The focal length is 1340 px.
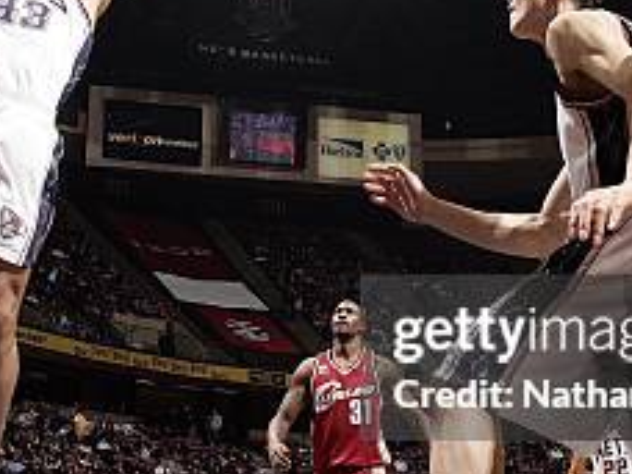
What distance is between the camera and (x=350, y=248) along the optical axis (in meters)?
32.3

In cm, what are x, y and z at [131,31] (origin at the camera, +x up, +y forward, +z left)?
(411, 2657, 370)

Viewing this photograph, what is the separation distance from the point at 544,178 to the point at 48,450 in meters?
13.6

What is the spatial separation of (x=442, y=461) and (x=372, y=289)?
93.8 ft

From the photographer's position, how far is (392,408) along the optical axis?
28.5ft

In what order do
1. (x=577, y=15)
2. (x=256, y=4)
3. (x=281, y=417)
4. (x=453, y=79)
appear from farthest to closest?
1. (x=453, y=79)
2. (x=256, y=4)
3. (x=281, y=417)
4. (x=577, y=15)

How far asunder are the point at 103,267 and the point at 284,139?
456 centimetres

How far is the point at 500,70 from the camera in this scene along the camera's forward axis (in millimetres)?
29412

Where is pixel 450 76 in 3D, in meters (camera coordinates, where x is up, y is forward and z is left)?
(3.52, 29.50, -2.92)

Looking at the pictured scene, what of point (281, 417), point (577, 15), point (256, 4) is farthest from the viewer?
point (256, 4)

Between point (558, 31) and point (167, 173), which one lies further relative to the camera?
point (167, 173)

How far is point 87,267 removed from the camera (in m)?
26.9

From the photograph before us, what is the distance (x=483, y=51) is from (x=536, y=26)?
2571cm

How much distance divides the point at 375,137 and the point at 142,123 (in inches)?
189

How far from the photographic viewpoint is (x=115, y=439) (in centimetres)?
2369

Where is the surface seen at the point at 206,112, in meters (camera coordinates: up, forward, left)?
(2.49, 26.66, 2.19)

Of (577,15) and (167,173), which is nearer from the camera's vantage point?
(577,15)

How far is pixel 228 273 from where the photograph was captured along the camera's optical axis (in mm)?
29941

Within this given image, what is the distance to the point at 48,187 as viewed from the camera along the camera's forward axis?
4166 millimetres

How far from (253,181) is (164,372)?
4.45 meters

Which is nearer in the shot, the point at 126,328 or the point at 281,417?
the point at 281,417

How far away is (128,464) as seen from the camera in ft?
74.7

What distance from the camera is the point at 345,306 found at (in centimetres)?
834
